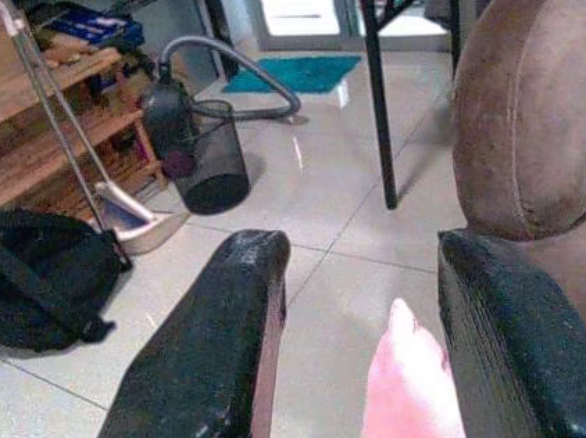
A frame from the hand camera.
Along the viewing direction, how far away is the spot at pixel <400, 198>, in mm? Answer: 1434
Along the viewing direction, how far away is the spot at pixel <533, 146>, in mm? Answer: 634
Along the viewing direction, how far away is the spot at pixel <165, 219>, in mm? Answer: 1485
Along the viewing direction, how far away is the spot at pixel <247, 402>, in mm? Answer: 61
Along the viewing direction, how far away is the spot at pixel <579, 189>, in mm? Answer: 682
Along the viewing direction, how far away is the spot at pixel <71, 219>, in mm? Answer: 1307
